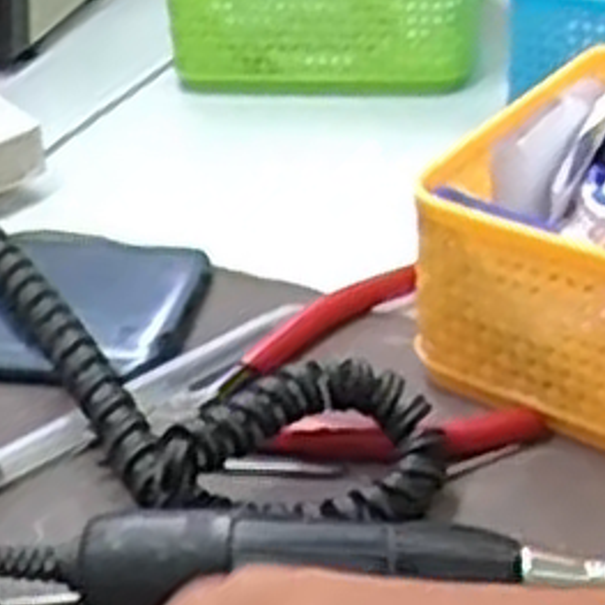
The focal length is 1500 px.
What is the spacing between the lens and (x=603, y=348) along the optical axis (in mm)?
407

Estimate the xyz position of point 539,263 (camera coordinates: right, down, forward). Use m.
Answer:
(0.065, -0.011, 0.408)

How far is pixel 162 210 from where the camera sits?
69.0 cm

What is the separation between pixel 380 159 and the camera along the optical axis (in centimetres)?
65.0

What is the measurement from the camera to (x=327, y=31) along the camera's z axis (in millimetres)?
625

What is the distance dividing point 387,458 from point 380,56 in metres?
0.259

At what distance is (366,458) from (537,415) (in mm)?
51

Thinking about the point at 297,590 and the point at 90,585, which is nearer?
the point at 297,590

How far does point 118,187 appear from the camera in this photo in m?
0.686

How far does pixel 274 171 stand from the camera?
0.668 meters

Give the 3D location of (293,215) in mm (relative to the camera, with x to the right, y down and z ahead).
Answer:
(-4, -39, 678)

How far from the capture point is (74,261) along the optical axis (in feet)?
1.683

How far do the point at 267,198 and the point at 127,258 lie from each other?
0.171 m

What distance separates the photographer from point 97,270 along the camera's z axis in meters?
0.508

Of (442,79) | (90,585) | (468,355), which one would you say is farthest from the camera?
(442,79)

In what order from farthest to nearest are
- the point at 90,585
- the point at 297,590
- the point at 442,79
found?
the point at 442,79, the point at 90,585, the point at 297,590

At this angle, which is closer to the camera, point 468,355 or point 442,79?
point 468,355

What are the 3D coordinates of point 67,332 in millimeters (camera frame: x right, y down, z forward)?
(-70, 9, 450)

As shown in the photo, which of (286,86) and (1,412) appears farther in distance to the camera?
(286,86)

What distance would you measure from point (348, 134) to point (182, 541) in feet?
1.055

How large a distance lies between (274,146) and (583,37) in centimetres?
16.3

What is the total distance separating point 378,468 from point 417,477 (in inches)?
0.92

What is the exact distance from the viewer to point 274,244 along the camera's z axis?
0.687m
